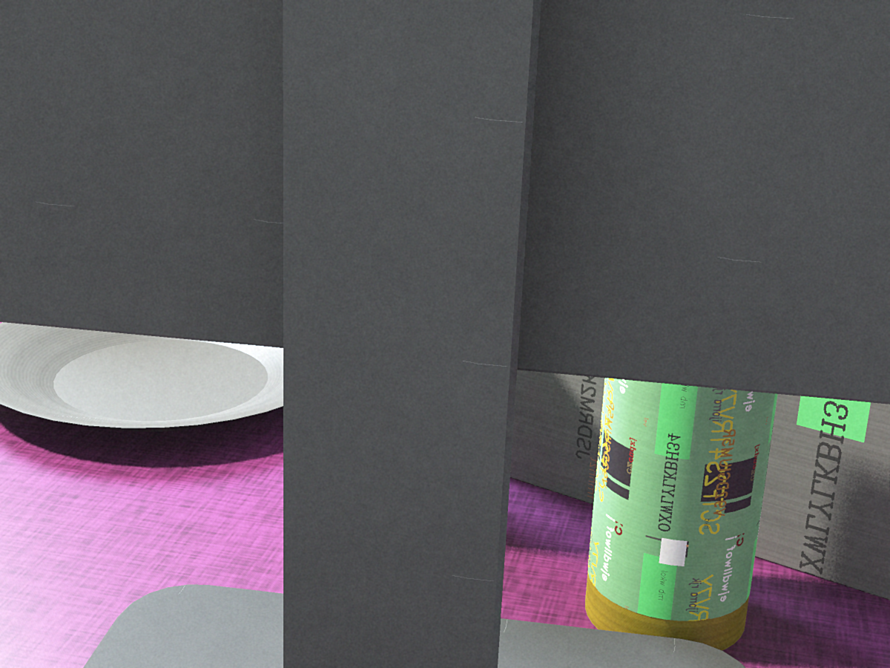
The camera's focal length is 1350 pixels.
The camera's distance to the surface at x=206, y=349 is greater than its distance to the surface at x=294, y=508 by 376 mm.
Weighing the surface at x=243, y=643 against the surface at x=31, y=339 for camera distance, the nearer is the surface at x=243, y=643.
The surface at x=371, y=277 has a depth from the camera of 316 mm.
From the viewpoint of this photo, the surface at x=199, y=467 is 597 mm away.
